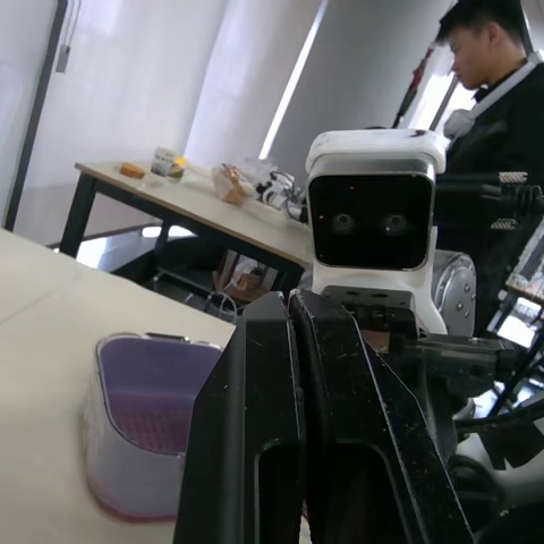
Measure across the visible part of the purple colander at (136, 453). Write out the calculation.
Actual span ~ 16.1 cm
Opposite edges: (123, 518), (161, 334)
Span in pixels = sqrt((161 - 123)**2 + (518 - 334)**2) = 188 px
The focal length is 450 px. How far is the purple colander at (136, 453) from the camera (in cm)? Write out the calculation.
Depth = focal length * actual span / span in pixels = 450 * 16.1 / 188 = 38.5 cm
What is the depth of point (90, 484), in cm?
32.1
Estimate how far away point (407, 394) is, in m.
0.065
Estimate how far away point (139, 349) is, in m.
0.413
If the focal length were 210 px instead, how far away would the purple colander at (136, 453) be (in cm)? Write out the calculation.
Depth = focal length * actual span / span in pixels = 210 * 16.1 / 188 = 18.0 cm
